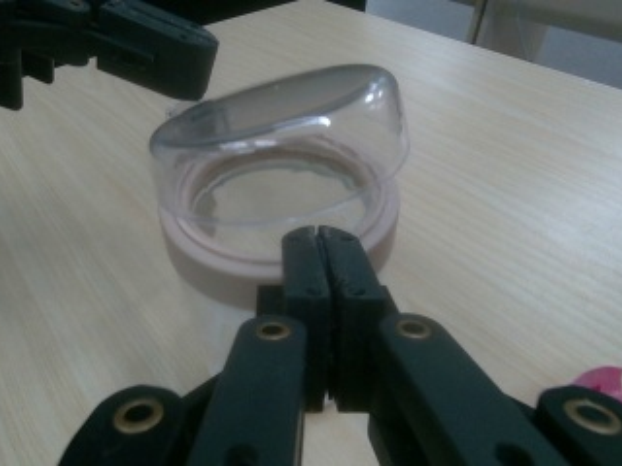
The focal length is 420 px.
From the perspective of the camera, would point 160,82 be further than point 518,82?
No

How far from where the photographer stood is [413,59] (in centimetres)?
44.4

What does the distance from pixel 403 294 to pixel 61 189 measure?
23.8 centimetres

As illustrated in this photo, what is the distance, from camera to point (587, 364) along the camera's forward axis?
202 mm

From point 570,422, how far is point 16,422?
20.4 cm

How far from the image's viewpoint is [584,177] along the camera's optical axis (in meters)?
0.304

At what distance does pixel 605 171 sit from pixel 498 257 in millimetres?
128

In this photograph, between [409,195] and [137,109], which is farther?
[137,109]

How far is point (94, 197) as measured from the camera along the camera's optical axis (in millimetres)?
277

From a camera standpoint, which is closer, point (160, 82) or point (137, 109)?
point (160, 82)

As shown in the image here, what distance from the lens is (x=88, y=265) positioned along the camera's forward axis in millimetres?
233

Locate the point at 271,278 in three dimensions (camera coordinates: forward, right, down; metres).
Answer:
(0.093, -0.009, 0.010)

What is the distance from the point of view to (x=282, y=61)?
0.440 metres

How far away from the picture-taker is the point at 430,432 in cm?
5.3

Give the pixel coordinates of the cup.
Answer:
(284, 175)

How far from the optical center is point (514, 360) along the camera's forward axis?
0.202 meters

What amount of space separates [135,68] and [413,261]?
172 mm

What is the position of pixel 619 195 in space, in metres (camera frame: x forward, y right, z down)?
(0.291, 0.200, -0.025)
